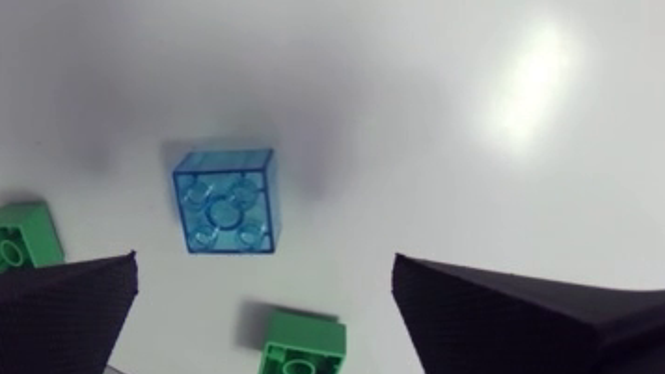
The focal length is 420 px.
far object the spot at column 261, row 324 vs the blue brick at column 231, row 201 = the spot at column 261, row 324
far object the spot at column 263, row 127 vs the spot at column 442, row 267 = the spot at column 263, row 127
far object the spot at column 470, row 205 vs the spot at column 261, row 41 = the spot at column 470, row 205
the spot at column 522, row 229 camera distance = 16.1 centimeters
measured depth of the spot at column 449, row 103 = 14.0 centimeters
